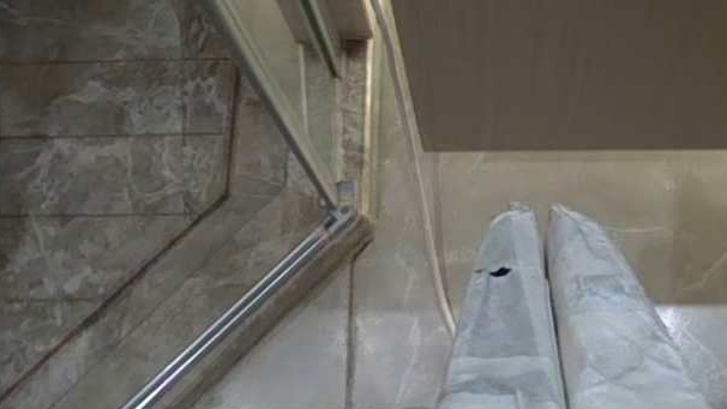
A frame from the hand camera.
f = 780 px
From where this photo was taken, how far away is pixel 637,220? 710 millimeters
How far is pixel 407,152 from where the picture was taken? 773 millimeters
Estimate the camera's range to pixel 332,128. 740 millimeters
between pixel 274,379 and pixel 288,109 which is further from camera pixel 274,379
